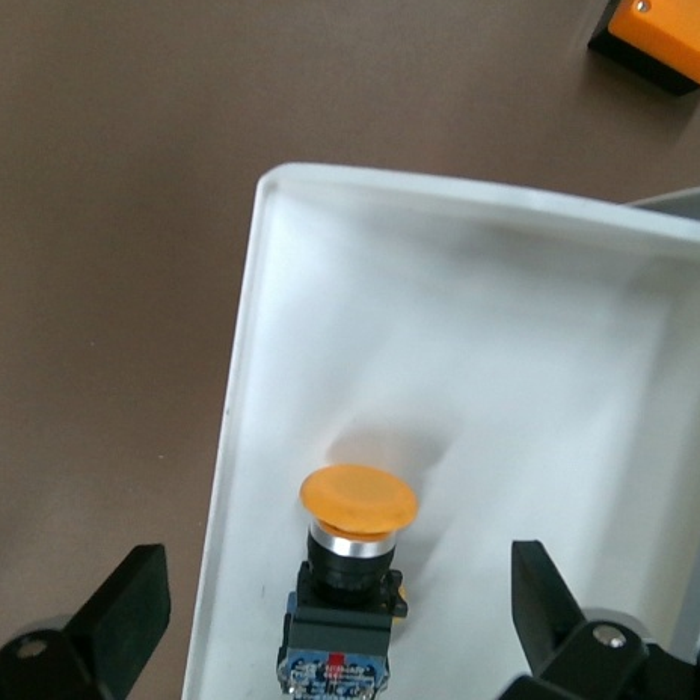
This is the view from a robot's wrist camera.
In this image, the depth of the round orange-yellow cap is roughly 0.184m.
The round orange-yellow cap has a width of 0.038m.
